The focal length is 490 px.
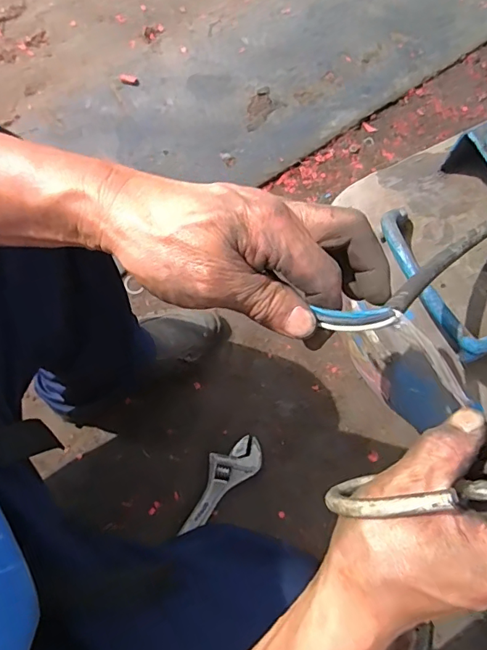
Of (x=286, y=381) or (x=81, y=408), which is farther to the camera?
(x=286, y=381)

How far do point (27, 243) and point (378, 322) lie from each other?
19.0 centimetres

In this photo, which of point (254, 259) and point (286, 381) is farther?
point (286, 381)

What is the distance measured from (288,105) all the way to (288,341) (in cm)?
38.5

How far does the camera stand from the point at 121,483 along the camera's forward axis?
686 mm

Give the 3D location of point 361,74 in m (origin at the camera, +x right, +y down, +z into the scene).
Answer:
(0.194, -0.410, 0.794)

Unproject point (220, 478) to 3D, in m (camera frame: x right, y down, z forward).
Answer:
(-0.031, 0.214, 0.679)

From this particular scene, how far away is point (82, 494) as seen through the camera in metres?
0.680

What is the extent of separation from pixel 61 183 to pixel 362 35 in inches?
29.72

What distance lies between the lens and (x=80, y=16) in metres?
0.783

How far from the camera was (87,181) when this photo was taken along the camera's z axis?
0.754 ft

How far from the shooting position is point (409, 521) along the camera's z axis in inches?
8.41

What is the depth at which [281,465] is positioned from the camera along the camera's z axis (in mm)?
685

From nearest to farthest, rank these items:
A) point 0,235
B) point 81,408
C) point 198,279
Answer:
point 198,279
point 0,235
point 81,408

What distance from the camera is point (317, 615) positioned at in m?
0.233

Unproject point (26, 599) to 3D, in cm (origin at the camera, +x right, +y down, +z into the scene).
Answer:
(-15.1, 19.2, 34.3)

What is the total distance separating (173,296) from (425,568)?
6.41 inches

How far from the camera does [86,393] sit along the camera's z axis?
63.4 centimetres

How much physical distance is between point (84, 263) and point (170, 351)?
0.218 m

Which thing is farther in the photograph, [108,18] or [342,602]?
[108,18]

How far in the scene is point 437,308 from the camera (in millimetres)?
332

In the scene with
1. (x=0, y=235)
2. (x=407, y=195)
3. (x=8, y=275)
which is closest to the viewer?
(x=0, y=235)

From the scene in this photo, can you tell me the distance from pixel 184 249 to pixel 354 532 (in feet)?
0.504
